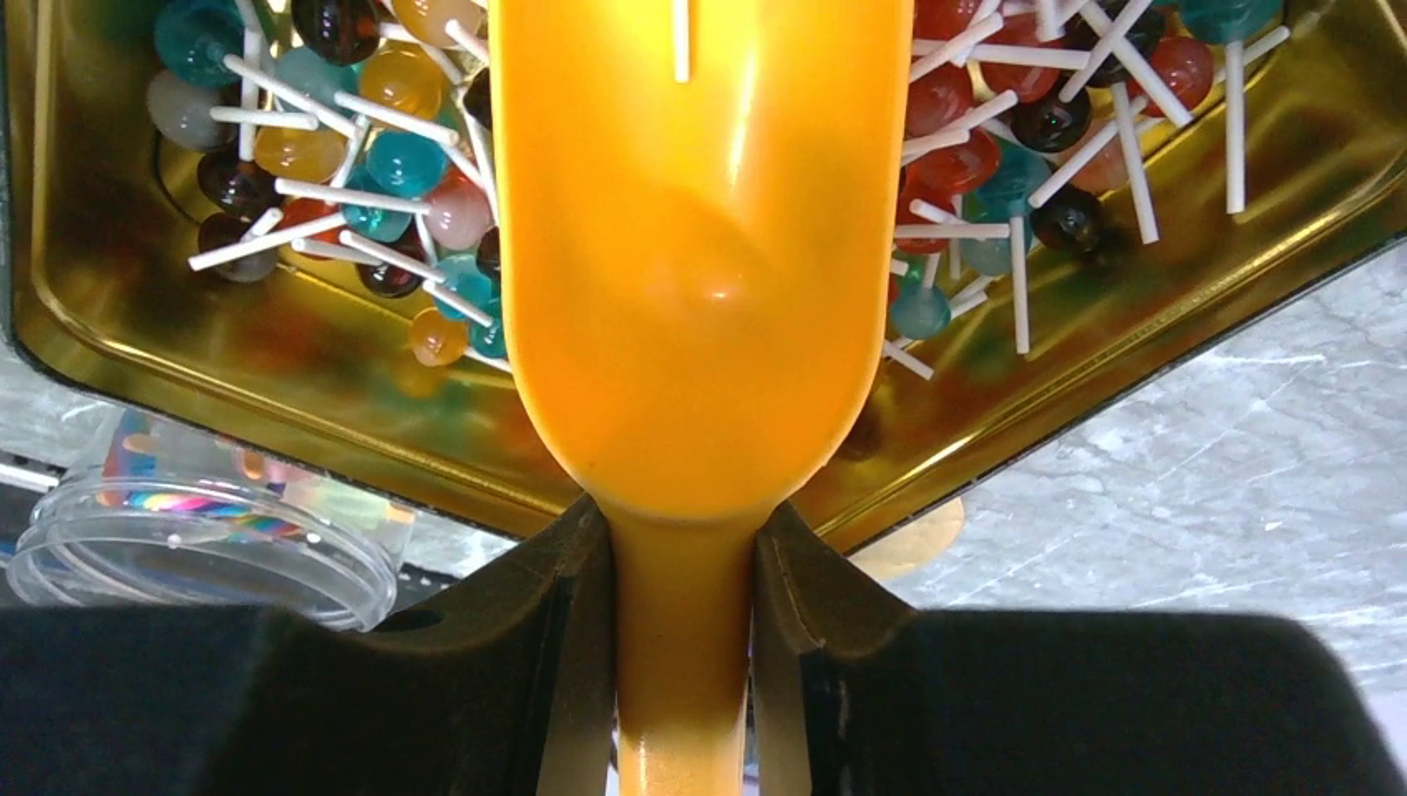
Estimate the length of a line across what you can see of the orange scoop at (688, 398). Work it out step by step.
True size ≈ 5.3 cm
Opposite edges: (521, 398), (865, 398)
Size in pixels = 865 - 521 = 344 px
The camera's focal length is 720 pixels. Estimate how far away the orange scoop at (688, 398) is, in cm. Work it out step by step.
Distance from the camera = focal length · true size / size in pixels = 720 · 5.3 / 344 = 11.1 cm
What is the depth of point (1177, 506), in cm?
26.1
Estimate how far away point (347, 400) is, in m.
0.162
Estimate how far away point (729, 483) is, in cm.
10.9
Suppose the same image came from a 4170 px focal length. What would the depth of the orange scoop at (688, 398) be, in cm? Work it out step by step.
Distance from the camera = focal length · true size / size in pixels = 4170 · 5.3 / 344 = 64.2 cm
